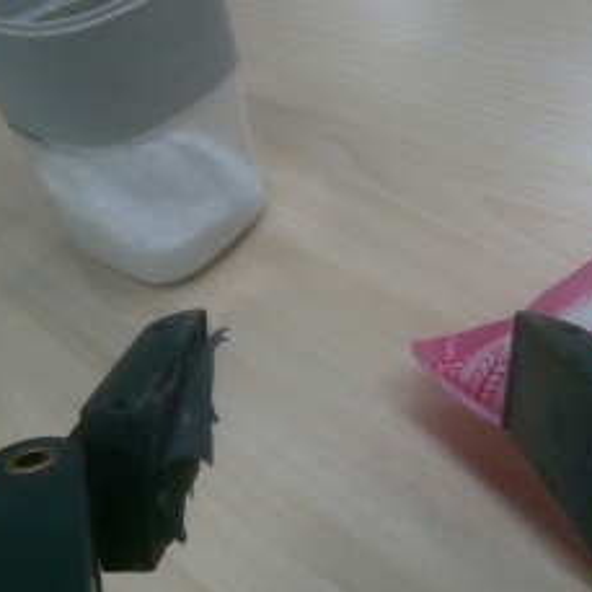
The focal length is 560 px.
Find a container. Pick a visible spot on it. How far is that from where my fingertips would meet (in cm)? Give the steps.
Where the fingertips would meet: at (351, 343), depth ≈ 11.2 cm
Container: at (107, 71), depth ≈ 15.5 cm
Forward = object depth − fingertip depth = 15.5 − 11.2 = 4.3 cm
Right of the fingertips ≈ -6.4 cm
Down from the fingertips ≈ -7.3 cm
Straight-line distance = √(forward² + right² + down²) = √(4.3² + (-6.4)² + (-7.3)²) = 10.6 cm
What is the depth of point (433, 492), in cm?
16.4
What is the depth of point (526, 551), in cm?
15.1
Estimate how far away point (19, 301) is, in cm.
22.9
